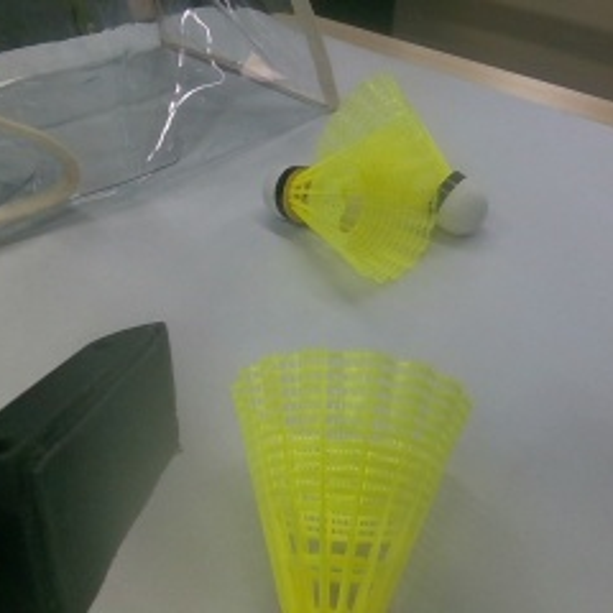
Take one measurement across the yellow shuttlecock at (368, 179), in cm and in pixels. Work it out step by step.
Real span ≈ 6.8 cm
Endpoints: (323, 134), (428, 239)
Apparent span = √((428 - 323)² + (239 - 134)²) = 148 px
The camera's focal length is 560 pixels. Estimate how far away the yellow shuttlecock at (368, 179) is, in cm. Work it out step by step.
Depth = focal length · real span / apparent span = 560 · 6.8 / 148 = 25.7 cm
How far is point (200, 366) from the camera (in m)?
0.20
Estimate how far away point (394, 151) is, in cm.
25.2
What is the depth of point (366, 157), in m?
0.25
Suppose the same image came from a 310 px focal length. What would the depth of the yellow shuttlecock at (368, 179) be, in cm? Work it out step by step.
Depth = focal length · real span / apparent span = 310 · 6.8 / 148 = 14.2 cm
